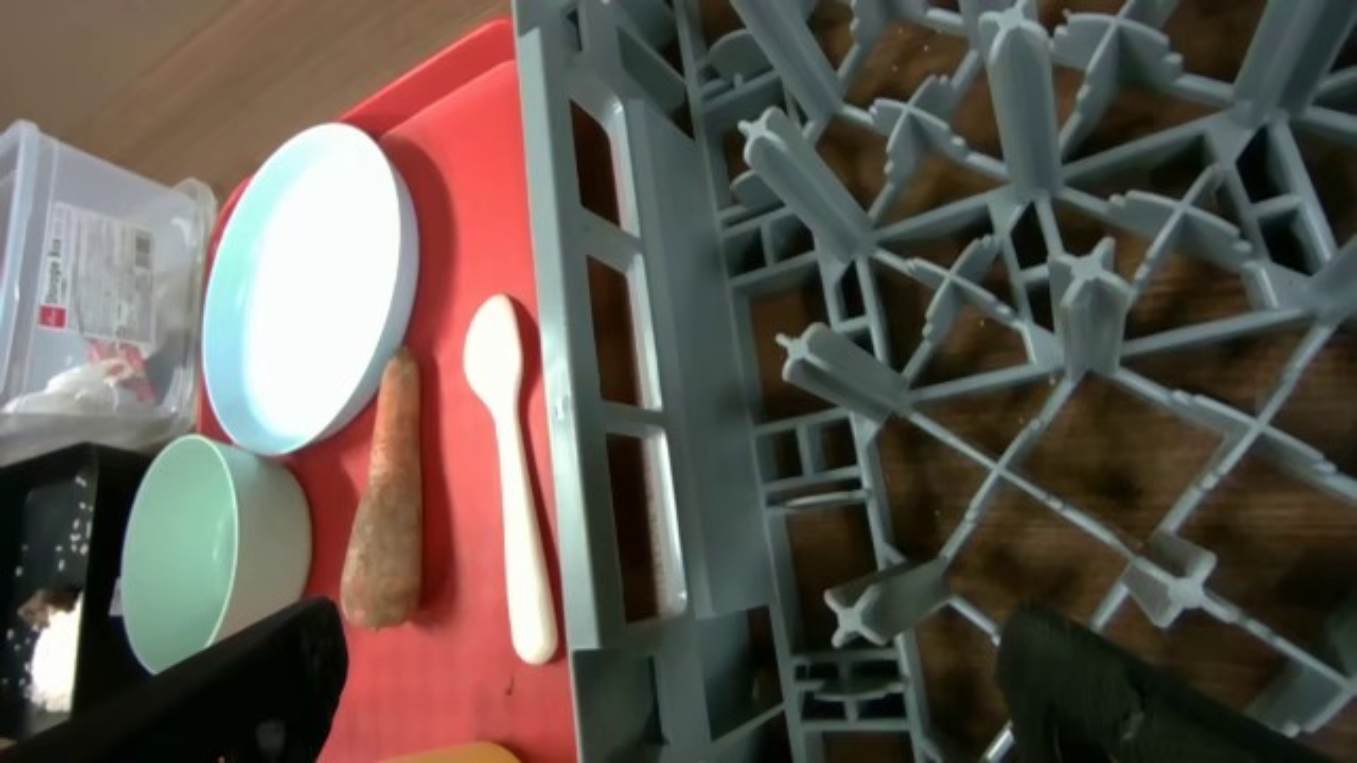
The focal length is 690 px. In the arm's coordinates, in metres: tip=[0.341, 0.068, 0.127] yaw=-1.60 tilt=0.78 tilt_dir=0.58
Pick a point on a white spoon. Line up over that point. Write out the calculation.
White spoon: pixel (492, 352)
Spot straight below the gripper: (878, 571)
Gap right in the image ~ -0.166 m
Gap up in the image ~ 0.085 m
Image right, in the arm's axes = (cos(yaw), sin(yaw)) = (cos(-1.60), sin(-1.60)) = (-0.029, -1.000)
Image up, in the arm's axes = (-sin(yaw), cos(yaw)) = (1.000, -0.029)
Move = gap right * image right + gap up * image up = -0.166 * (-0.029, -1.000) + 0.085 * (1.000, -0.029) = (0.090, 0.164) m
Goal = tip + move = (0.341, 0.068) + (0.090, 0.164) = (0.431, 0.232) m
Length of the move = sqrt(0.090**2 + 0.164**2) = 0.187 m
Lined up already (within 0.02 m)? 0.187 >= 0.02, so no
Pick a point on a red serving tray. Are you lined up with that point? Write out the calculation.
Red serving tray: pixel (439, 689)
Spot straight below the gripper: (878, 571)
Gap right in the image ~ -0.196 m
Gap up in the image ~ -0.061 m
Image right, in the arm's axes = (cos(yaw), sin(yaw)) = (cos(-1.60), sin(-1.60)) = (-0.029, -1.000)
Image up, in the arm's axes = (-sin(yaw), cos(yaw)) = (1.000, -0.029)
Move = gap right * image right + gap up * image up = -0.196 * (-0.029, -1.000) + (-0.061) * (1.000, -0.029) = (-0.055, 0.198) m
Goal = tip + move = (0.341, 0.068) + (-0.055, 0.198) = (0.286, 0.266) m
Length of the move = sqrt((-0.055)**2 + 0.198**2) = 0.205 m
Lined up (within 0.02 m)? 0.205 >= 0.02, so no
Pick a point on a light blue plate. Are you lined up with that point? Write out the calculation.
Light blue plate: pixel (319, 253)
Spot straight below the gripper: (878, 571)
Gap right in the image ~ -0.311 m
Gap up in the image ~ 0.161 m
Image right, in the arm's axes = (cos(yaw), sin(yaw)) = (cos(-1.60), sin(-1.60)) = (-0.029, -1.000)
Image up, in the arm's axes = (-sin(yaw), cos(yaw)) = (1.000, -0.029)
Move = gap right * image right + gap up * image up = -0.311 * (-0.029, -1.000) + 0.161 * (1.000, -0.029) = (0.170, 0.306) m
Goal = tip + move = (0.341, 0.068) + (0.170, 0.306) = (0.511, 0.374) m
Length of the move = sqrt(0.170**2 + 0.306**2) = 0.350 m
Lined up (within 0.02 m)? 0.350 >= 0.02, so no
